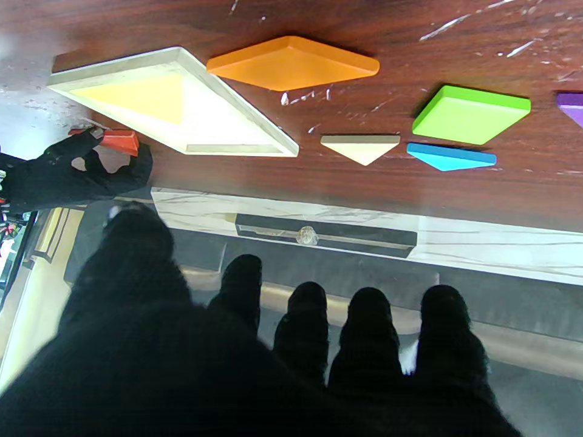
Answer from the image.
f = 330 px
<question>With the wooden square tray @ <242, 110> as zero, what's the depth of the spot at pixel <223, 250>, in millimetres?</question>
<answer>493 millimetres</answer>
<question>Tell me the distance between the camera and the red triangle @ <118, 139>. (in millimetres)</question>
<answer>375 millimetres</answer>
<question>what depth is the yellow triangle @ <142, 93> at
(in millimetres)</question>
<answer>235 millimetres</answer>
